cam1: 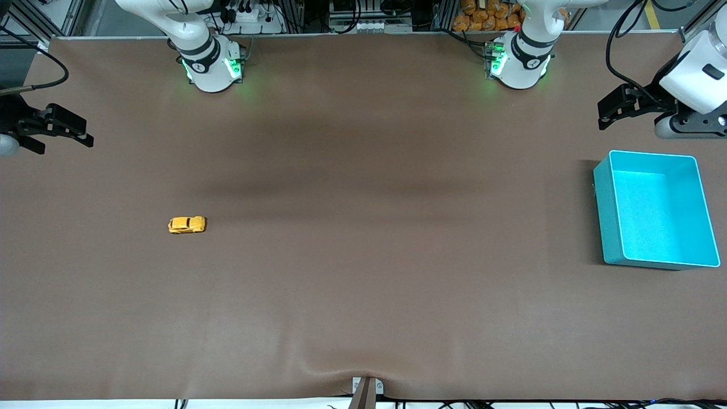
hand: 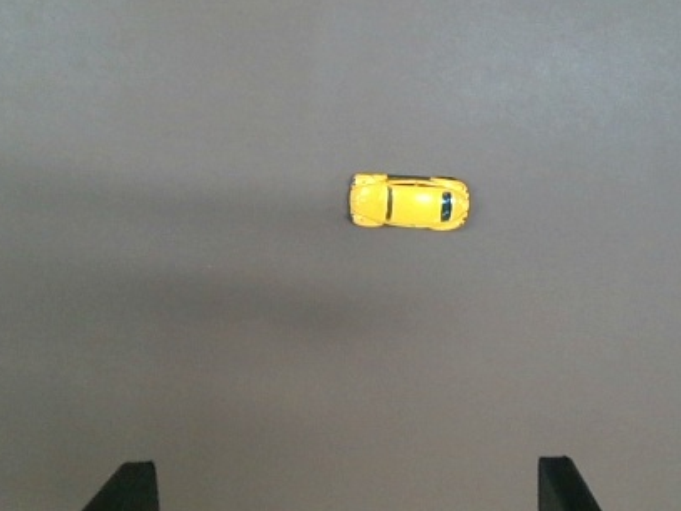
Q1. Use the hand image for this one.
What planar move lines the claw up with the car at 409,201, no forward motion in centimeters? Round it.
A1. right by 3, up by 4

